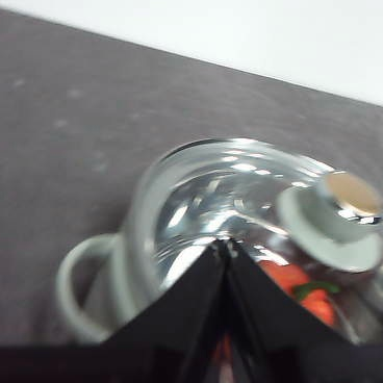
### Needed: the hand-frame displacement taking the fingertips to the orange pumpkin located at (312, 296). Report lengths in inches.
2.4 in to the right, 5.1 in down and 6.1 in forward in the hand's frame.

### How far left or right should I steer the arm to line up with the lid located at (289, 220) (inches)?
Best guess: 1.5 in to the right.

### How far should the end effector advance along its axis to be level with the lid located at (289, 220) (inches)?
5.4 in along the approach axis.

